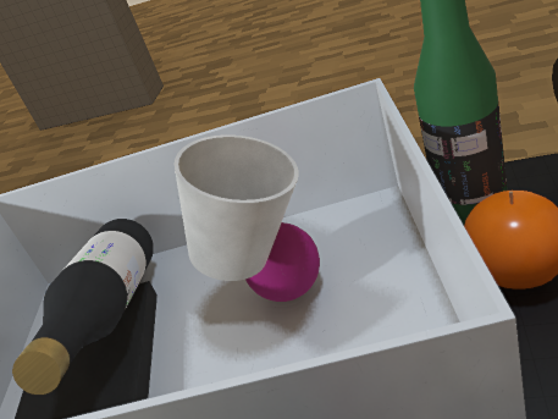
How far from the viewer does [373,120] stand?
54.9cm

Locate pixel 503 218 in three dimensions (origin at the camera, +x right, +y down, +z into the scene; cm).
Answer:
(15.8, 0.6, 41.9)

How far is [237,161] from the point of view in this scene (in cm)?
45.3

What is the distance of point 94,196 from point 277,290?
0.732ft

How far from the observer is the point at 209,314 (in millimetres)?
522

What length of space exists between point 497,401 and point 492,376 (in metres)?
0.021

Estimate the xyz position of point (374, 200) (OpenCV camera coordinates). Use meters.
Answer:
(0.094, -0.009, 0.584)

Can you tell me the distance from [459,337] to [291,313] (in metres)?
0.220

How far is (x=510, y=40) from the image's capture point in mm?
2331

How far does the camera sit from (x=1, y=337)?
1.740 ft

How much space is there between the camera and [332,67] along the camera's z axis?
2.633 metres

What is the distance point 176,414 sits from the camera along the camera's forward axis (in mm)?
310

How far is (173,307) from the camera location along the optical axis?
54.3 centimetres

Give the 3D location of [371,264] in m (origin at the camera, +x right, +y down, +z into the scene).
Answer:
(0.080, 0.048, 0.513)

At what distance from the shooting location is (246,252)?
41.4 cm
